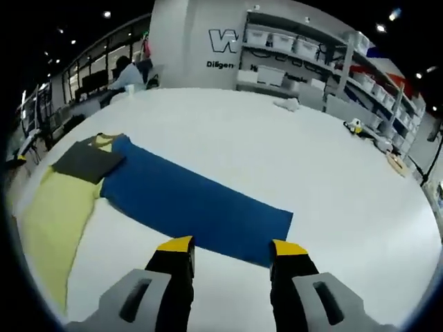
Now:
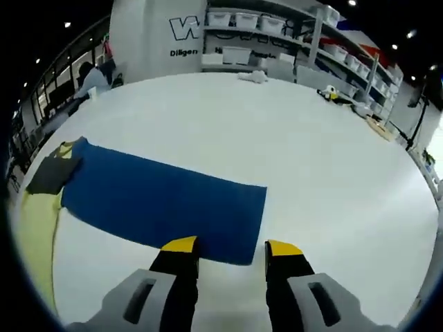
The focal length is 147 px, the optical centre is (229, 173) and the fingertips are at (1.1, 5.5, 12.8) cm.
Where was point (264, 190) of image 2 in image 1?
[291, 215]
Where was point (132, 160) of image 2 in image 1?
[173, 168]
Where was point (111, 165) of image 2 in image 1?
[154, 169]
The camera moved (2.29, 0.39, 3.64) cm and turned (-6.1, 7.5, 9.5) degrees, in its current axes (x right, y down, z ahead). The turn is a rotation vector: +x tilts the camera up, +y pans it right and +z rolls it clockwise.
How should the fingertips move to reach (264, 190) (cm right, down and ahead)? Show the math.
In image 1: (291, 215)
Lens distortion: small
Without the rotation = (291, 215) rotated by (6.1, -7.5, -9.5) degrees = (273, 189)
Disparity in x = 273 − 264 = 9 px, too small to triangulate
Estimated depth ≈ 16.5 cm
Right of the camera = (x − centre x) × depth / focal length = (264 − 229) × 16.5 / 147 = 3.9 cm
Down from the camera = (y − centre y) × depth / focal length = (190 − 173) × 16.5 / 147 = 1.9 cm
From the fingertips = (right, down, depth) − fingertips = (3.9, 1.9, 16.5) − (1.1, 5.5, 12.8) = (2.8, -3.6, 3.7) cm
Between the fingers? no
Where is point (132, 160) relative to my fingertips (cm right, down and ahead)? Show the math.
In image 1: (173, 168)
Lens distortion: too large to triangulate
Estimated depth ≈ 18.4 cm
Right of the camera ≈ -14.6 cm
Down from the camera ≈ -1.8 cm
From the fingertips = (right, down, depth) − fingertips = (-14.6, -1.8, 18.4) − (1.1, 5.5, 12.8) = (-15.7, -7.3, 5.6) cm
Between the fingers? no
